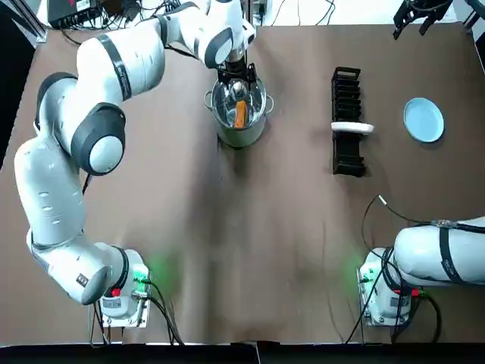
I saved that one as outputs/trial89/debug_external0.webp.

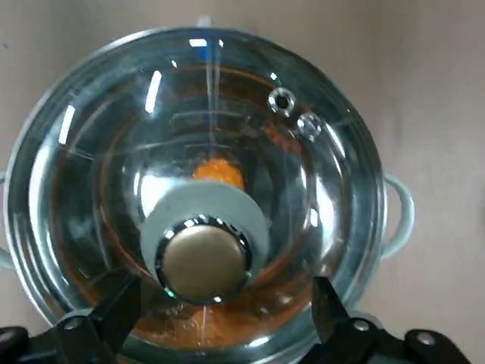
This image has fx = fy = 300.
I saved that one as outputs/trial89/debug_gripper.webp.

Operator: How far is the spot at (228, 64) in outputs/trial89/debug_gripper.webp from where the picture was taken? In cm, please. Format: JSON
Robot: {"estimate_cm": 16.9}
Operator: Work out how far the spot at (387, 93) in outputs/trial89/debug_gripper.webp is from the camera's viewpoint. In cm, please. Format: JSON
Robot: {"estimate_cm": 32.7}
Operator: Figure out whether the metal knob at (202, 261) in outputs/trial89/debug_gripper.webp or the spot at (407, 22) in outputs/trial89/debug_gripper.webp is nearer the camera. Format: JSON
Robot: {"estimate": "metal knob at (202, 261) in outputs/trial89/debug_gripper.webp"}
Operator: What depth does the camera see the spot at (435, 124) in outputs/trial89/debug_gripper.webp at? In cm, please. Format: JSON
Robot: {"estimate_cm": 33.4}
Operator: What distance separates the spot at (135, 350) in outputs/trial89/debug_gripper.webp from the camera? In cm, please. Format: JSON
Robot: {"estimate_cm": 17.1}
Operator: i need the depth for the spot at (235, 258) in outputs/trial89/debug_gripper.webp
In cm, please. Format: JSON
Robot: {"estimate_cm": 12.4}
